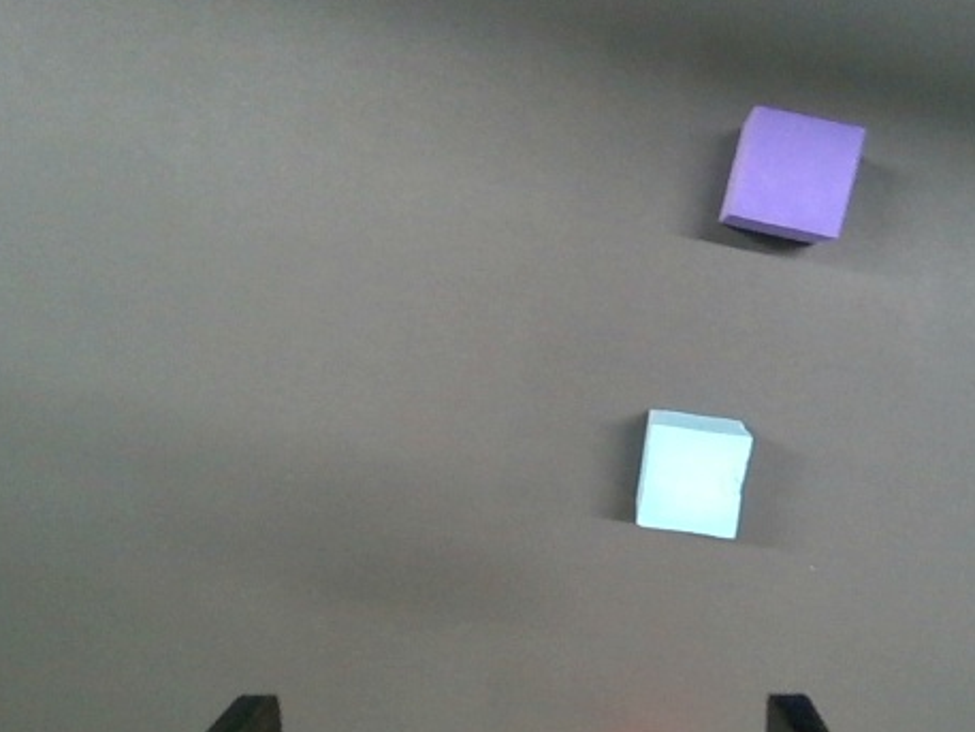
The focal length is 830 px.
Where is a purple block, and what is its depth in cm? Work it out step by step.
Position in the image: (796, 163)
Opposite edges: (779, 236), (806, 115)
Apparent size = √((806 - 779)² + (236 - 115)²) = 124 px
Physical size ≈ 6.5 cm
Distance from the camera = focal length × physical size / apparent size = 830 × 6.5 / 124 = 43.5 cm
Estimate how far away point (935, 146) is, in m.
0.496
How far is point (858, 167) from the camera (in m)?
0.502
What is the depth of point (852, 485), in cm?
53.3
